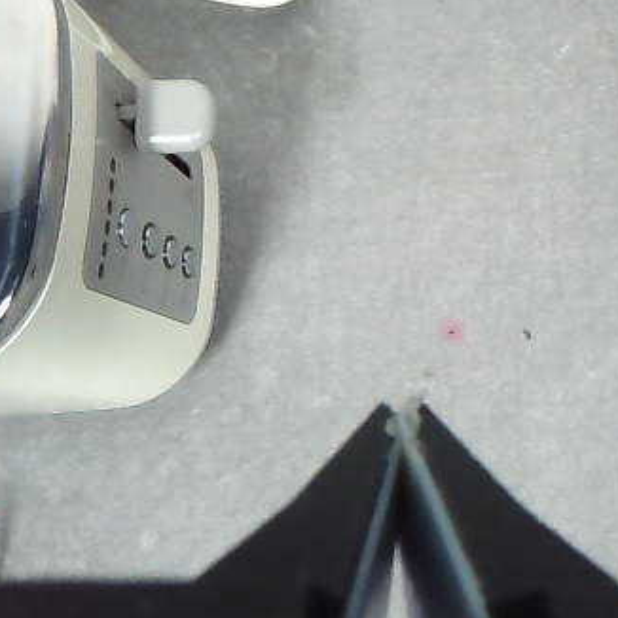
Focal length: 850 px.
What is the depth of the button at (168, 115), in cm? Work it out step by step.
Physical size ~ 2.6 cm
Endpoints: (168, 80), (168, 152)
Apparent size = 152 - 80 = 72 px
Distance = focal length * physical size / apparent size = 850 * 2.6 / 72 = 30.7 cm
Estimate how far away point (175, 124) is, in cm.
30.5
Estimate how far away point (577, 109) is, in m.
0.435
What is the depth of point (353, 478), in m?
0.102
